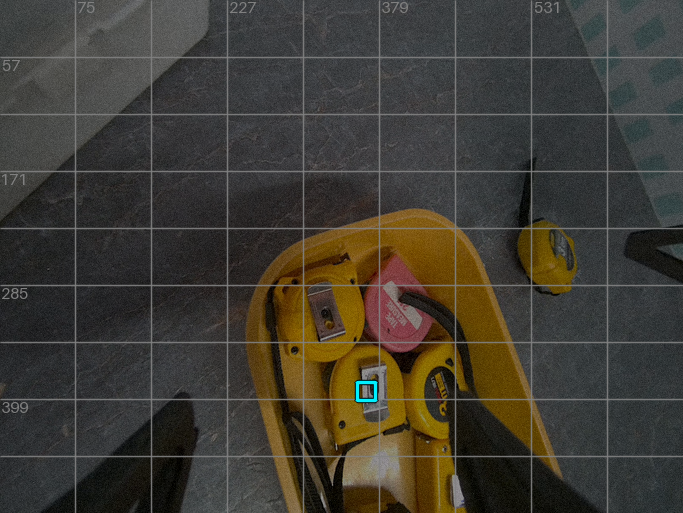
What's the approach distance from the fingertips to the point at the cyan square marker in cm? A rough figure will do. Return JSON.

{"value_cm": 7}

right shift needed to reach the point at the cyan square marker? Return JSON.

{"value": true}

